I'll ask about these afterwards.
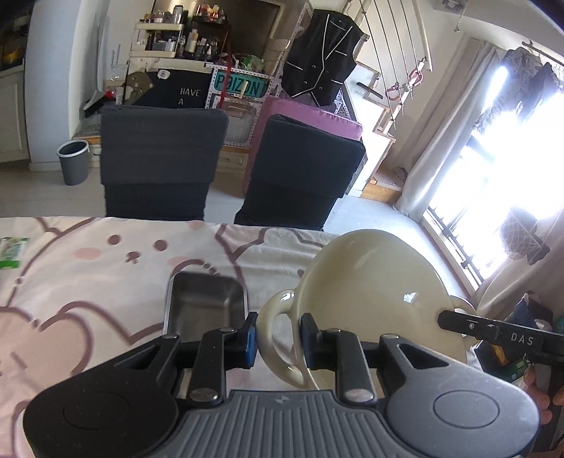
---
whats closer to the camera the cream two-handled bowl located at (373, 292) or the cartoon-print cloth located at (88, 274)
the cream two-handled bowl

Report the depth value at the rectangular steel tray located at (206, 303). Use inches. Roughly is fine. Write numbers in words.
fifteen inches

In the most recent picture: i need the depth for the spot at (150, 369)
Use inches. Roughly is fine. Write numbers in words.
three inches

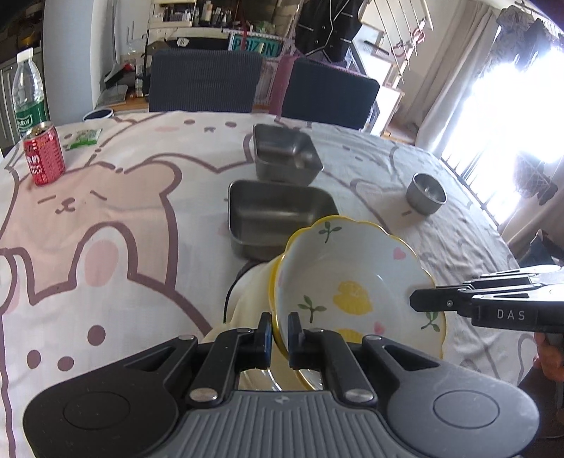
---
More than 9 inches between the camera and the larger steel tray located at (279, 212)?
yep

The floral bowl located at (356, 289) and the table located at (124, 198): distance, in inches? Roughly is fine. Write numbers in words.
thirteen inches

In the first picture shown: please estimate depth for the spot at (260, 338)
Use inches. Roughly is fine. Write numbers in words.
five inches

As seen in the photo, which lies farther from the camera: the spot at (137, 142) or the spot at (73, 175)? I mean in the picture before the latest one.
the spot at (73, 175)

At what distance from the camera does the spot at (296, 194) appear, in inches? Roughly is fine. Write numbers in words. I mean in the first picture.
forty inches

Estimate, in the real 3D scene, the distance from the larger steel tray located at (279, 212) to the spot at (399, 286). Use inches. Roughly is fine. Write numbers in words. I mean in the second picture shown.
eight inches

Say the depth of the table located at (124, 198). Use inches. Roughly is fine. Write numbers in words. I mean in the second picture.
twelve inches

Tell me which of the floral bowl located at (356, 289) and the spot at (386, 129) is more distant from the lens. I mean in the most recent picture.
the spot at (386, 129)

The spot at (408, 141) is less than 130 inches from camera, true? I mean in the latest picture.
yep

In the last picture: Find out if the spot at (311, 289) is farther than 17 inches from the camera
nope

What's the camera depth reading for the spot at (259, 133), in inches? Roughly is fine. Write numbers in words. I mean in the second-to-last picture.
sixty-six inches

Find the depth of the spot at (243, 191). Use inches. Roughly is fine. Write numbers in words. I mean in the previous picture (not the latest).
seventy-four inches

